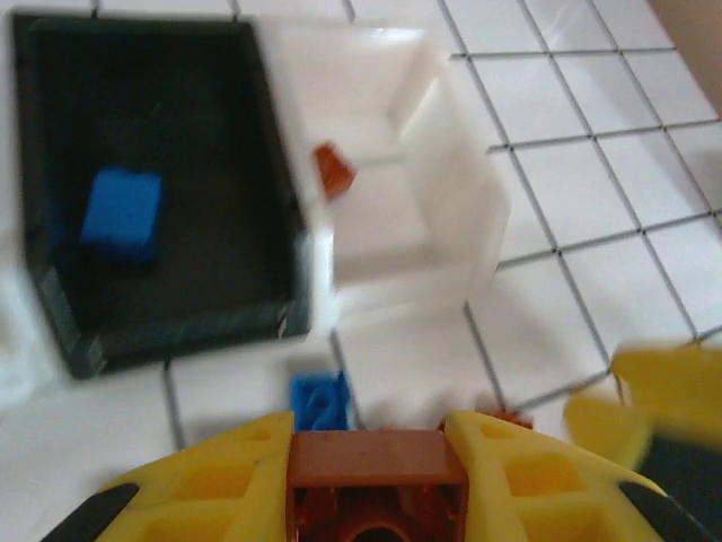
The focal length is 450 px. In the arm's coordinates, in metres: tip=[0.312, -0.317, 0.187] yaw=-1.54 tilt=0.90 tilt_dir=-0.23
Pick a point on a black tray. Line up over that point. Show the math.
Black tray: pixel (166, 98)
Spot straight below the gripper: (365, 436)
Error right in the image ≈ -0.084 m
Error up in the image ≈ 0.206 m
Image right, in the arm's axes = (cos(yaw), sin(yaw)) = (cos(-1.54), sin(-1.54)) = (0.031, -1.000)
Image up, in the arm's axes = (-sin(yaw), cos(yaw)) = (1.000, 0.031)
Move = error right · image right + error up · image up = -0.084 · (0.031, -1.000) + 0.206 · (1.000, 0.031) = (0.203, 0.090) m
Target = tip + move = (0.312, -0.317) + (0.203, 0.090) = (0.515, -0.227) m
Length of the move = √(0.203² + 0.090²) = 0.222 m
Lined up before the move (within 0.02 m)? 0.222 ≥ 0.02, so no
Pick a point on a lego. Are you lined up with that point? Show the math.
Lego: pixel (124, 202)
Spot straight below the gripper: (365, 436)
Error right in the image ≈ -0.091 m
Error up in the image ≈ 0.125 m
Image right, in the arm's axes = (cos(yaw), sin(yaw)) = (cos(-1.54), sin(-1.54)) = (0.031, -1.000)
Image up, in the arm's axes = (-sin(yaw), cos(yaw)) = (1.000, 0.031)
Move = error right · image right + error up · image up = -0.091 · (0.031, -1.000) + 0.125 · (1.000, 0.031) = (0.122, 0.095) m
Target = tip + move = (0.312, -0.317) + (0.122, 0.095) = (0.434, -0.222) m
Length of the move = √(0.122² + 0.095²) = 0.155 m
Lined up (within 0.02 m)? 0.155 ≥ 0.02, so no
